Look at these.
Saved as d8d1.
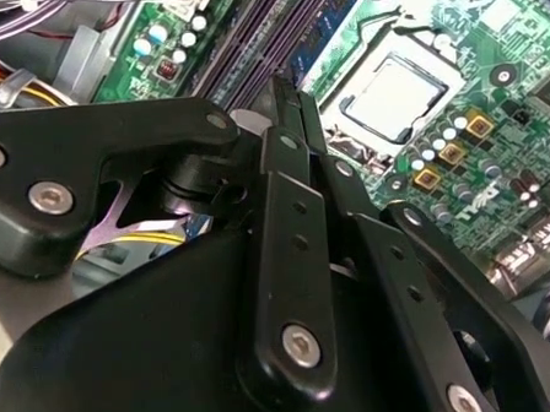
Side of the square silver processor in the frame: right.
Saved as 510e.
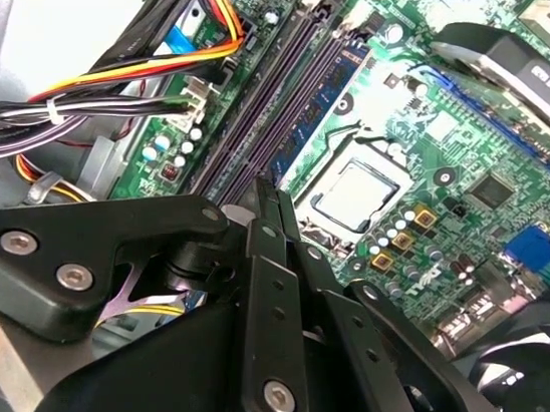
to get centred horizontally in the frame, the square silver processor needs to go left.
